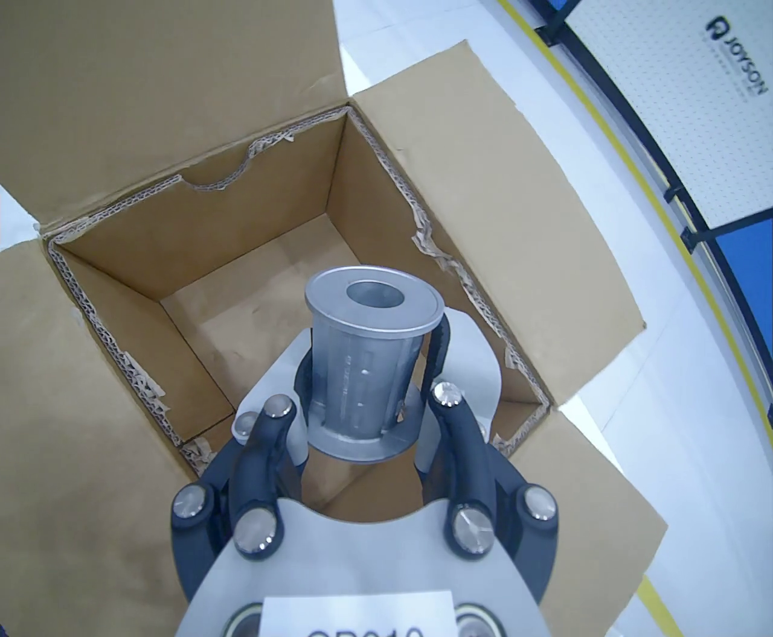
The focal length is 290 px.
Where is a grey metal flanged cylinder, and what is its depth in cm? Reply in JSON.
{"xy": [362, 373], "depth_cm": 9.7}
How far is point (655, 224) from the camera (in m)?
1.55
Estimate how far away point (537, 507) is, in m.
0.07
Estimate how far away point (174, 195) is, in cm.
20.5
